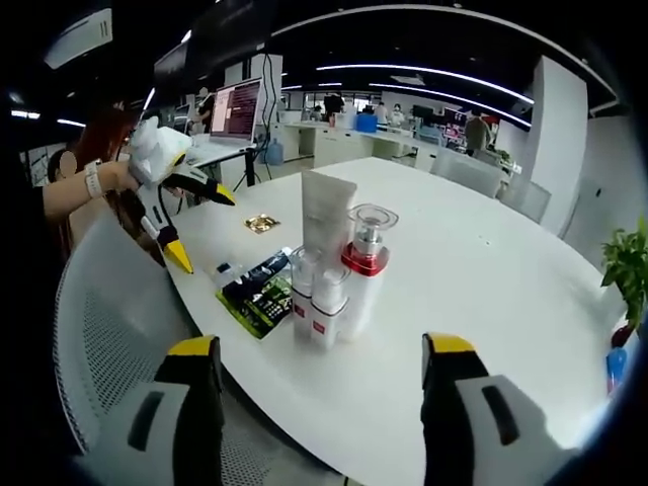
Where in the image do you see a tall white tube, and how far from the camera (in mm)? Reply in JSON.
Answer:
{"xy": [328, 211], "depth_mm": 188}

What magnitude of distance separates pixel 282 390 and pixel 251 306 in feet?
0.419

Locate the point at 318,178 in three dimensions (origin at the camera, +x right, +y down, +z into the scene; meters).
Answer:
(-0.003, -0.057, 0.184)

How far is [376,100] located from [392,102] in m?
0.457

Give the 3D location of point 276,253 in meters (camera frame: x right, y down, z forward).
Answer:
(-0.082, 0.020, 0.381)

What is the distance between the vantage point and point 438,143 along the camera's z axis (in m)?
2.727

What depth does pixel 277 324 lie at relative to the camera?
0.850 ft

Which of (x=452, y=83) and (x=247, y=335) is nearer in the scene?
(x=247, y=335)

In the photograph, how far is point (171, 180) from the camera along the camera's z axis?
0.824 ft

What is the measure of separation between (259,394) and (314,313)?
11.3 cm

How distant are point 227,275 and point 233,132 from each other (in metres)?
0.571

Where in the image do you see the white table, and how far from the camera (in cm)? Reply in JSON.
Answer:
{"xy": [486, 284], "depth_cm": 32.8}

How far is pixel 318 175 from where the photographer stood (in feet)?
0.602

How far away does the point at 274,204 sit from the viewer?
55.8 centimetres

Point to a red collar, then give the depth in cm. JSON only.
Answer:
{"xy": [363, 268], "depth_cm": 17.6}

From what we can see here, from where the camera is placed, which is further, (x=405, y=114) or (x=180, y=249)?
(x=405, y=114)

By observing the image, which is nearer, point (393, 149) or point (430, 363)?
point (430, 363)

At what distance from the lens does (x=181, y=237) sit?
0.410 metres

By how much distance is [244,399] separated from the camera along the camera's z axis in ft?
0.582

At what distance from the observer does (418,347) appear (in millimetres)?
233
